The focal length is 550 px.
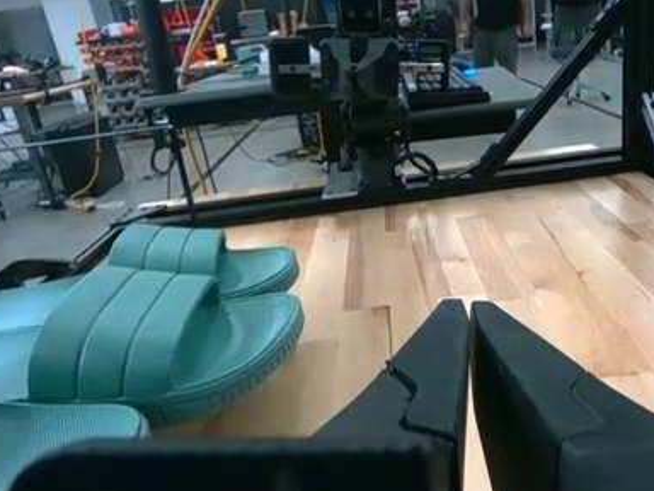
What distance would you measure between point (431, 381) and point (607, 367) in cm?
32.6

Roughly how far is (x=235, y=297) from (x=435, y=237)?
253mm

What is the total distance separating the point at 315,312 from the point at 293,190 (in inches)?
12.59

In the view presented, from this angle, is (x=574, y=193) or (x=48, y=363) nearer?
(x=48, y=363)

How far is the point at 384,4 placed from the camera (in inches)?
20.83

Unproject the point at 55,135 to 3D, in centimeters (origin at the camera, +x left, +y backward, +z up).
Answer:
(158.3, -352.9, 65.5)

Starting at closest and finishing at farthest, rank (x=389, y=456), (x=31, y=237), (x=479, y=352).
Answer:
1. (x=389, y=456)
2. (x=479, y=352)
3. (x=31, y=237)

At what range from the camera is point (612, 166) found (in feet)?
2.13

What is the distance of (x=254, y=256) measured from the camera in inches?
16.66

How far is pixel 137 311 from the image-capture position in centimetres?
34.6

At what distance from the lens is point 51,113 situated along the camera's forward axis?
12.077 ft

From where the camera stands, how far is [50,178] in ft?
11.36

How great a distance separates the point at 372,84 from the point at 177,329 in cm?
43.2

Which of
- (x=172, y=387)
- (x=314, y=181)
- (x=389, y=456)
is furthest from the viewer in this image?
(x=314, y=181)

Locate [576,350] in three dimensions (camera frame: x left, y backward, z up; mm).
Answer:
(-173, -364, -73)

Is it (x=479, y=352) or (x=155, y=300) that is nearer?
(x=479, y=352)

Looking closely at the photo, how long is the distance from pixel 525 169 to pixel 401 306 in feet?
1.06

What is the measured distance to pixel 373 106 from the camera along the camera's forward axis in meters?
0.70

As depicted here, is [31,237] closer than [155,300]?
No

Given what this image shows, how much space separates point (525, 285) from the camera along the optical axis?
0.45 m

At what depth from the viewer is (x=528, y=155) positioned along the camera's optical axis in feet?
2.34

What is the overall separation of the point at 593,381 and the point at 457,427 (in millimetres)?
21

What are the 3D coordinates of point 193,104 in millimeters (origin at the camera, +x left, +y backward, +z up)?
(222, -977, 239)
